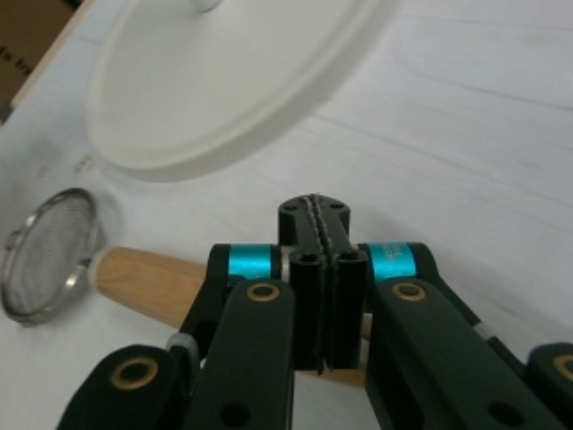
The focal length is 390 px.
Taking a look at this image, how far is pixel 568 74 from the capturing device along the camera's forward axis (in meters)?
0.111

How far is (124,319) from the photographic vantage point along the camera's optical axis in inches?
6.35

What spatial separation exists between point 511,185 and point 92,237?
0.180 metres

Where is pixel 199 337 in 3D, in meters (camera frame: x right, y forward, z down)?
(-0.016, 0.071, 0.023)

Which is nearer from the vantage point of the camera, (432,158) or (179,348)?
(179,348)

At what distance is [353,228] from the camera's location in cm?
12.5

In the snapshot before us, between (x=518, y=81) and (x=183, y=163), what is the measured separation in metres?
0.125

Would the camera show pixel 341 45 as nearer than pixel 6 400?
Yes

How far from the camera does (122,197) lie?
7.82 inches

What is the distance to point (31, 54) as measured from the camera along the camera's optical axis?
4.804 ft

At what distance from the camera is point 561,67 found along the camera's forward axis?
113 mm

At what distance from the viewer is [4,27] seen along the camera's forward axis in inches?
54.00

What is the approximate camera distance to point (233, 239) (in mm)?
148

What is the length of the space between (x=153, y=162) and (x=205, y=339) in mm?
124

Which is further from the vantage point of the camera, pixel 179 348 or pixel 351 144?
pixel 351 144

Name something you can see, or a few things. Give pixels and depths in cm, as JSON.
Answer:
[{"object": "handle", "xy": [151, 276], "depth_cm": 13.1}]

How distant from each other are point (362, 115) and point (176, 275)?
3.36 inches

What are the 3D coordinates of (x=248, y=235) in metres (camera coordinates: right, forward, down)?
(-0.015, 0.146, 0.008)
